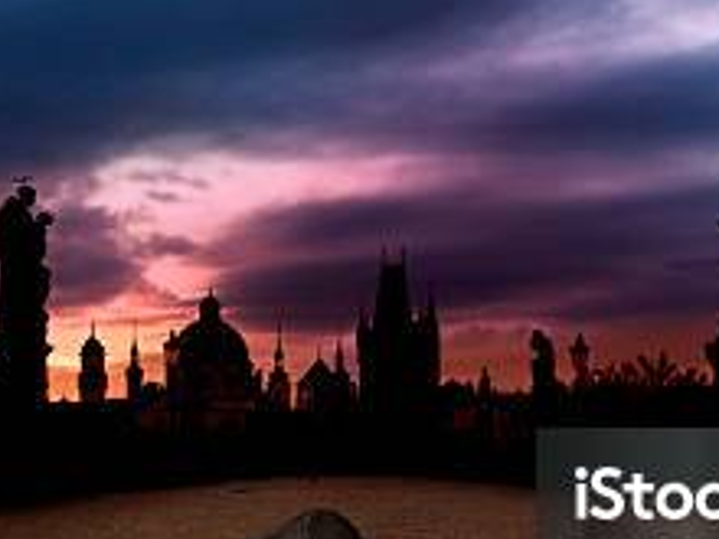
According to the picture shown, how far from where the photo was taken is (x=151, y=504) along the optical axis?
1095 inches

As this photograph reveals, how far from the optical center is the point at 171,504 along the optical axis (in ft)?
91.2

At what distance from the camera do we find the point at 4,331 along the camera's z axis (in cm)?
3339

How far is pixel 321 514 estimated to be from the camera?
6.15m

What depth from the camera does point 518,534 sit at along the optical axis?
20972 mm

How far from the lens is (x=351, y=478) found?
131 ft

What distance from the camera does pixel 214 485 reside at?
119 feet

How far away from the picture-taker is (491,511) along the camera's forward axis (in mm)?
25743

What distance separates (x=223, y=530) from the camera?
2131 centimetres
